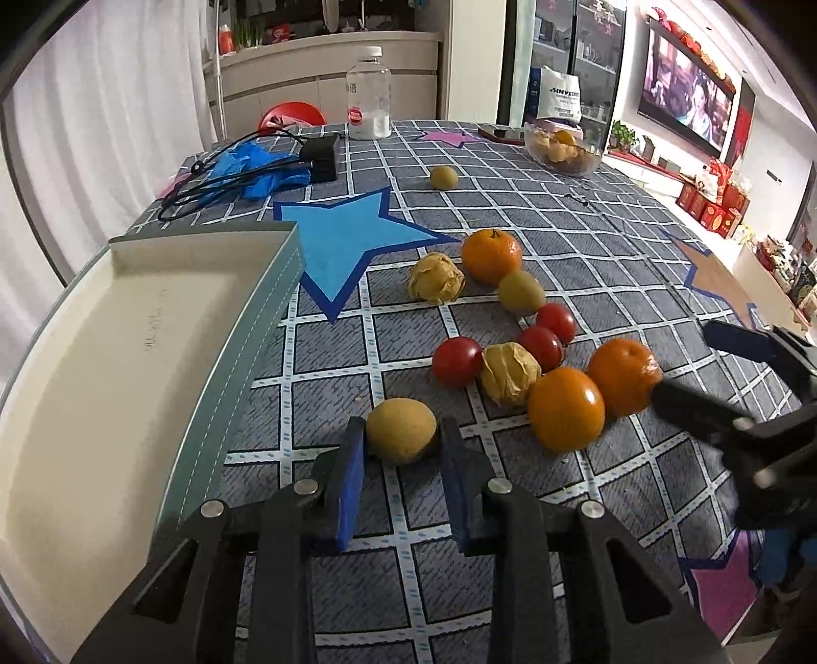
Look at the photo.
- If the items were numbered upward starting from the bottom of the picture, which of the lone yellow fruit seen at 442,178 or the yellow-brown round fruit seen at 401,430 gets the smaller number?
= the yellow-brown round fruit
- If the camera were centred on the greenish round fruit seen at 520,292 and should pan to centre the plastic bottle seen at 368,94, which pan direction would be an error, left or right?
= right
- Which of the yellow-brown round fruit seen at 401,430 or the plastic bottle seen at 368,94 could the wrist camera touch with a shorter straight move?
= the yellow-brown round fruit
- Which of the plastic bottle seen at 368,94 or the yellow-brown round fruit seen at 401,430 could the wrist camera touch with a shorter straight move?
= the yellow-brown round fruit
- Sweeping a vertical line from the image's left edge toward its right, would it reach the greenish round fruit seen at 520,292 before the plastic bottle seen at 368,94?
= no
